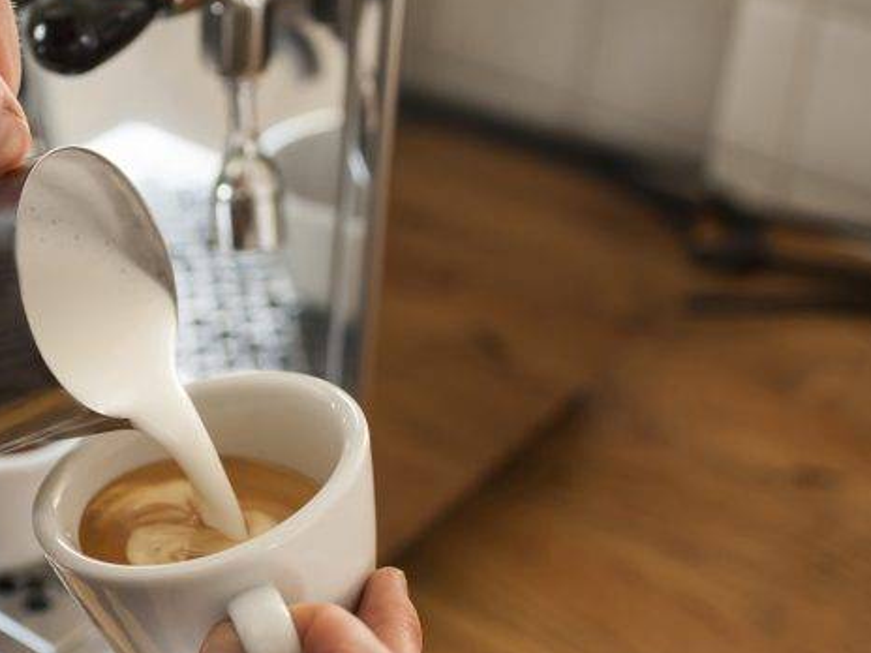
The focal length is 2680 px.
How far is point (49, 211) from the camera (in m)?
0.685
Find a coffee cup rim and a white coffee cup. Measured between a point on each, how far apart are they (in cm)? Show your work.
Coffee cup rim: pixel (235, 552), depth: about 66.5 cm
White coffee cup: pixel (246, 567), depth: about 66.7 cm
Offset across the image: about 0.5 cm
Depth offset = 66.7 - 66.5 = 0.2 cm
Distance = sqrt(offset across the image^2 + depth offset^2) = sqrt(0.5^2 + 0.2^2) = 0.5 cm
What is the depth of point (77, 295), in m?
0.696
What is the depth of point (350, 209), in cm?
90.0
